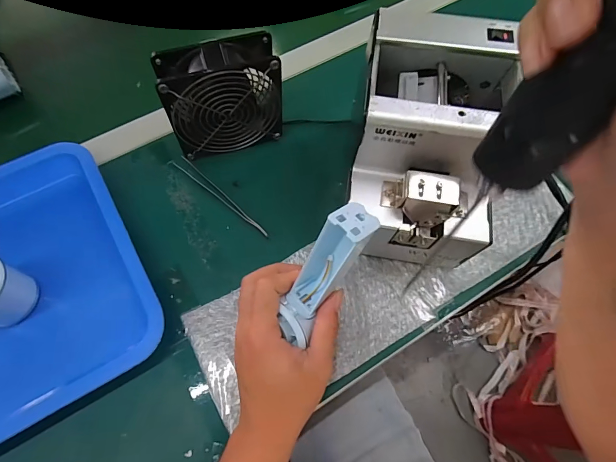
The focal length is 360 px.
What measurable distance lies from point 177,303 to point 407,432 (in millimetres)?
344

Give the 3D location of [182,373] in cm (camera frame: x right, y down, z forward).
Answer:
(-11.8, 13.3, 33.0)

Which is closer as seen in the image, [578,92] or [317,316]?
[578,92]

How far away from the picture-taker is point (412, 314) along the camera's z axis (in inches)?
14.24

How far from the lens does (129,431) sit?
1.035 ft

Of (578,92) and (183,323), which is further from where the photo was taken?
(183,323)

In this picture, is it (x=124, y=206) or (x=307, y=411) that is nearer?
(x=307, y=411)

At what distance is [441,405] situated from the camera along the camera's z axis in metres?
1.018

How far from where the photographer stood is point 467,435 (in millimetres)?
986

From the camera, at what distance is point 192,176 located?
16.13 inches

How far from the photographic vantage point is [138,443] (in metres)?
0.311

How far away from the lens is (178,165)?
0.415m

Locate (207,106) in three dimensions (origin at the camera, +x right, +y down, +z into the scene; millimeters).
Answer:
(-102, -125, 354)

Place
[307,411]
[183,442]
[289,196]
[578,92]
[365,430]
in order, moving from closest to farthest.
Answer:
[578,92], [307,411], [183,442], [289,196], [365,430]

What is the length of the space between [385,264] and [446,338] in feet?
2.674

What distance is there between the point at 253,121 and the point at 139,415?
1.029ft

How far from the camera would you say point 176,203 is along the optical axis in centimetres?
39.4

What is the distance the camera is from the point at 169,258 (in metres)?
0.358

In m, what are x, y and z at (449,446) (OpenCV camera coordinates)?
(0.370, 0.569, 0.986)

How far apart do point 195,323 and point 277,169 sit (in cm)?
19.5

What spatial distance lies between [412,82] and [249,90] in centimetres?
15.4

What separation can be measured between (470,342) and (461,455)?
28.9 centimetres

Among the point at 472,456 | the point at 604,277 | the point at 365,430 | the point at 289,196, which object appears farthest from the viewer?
the point at 472,456
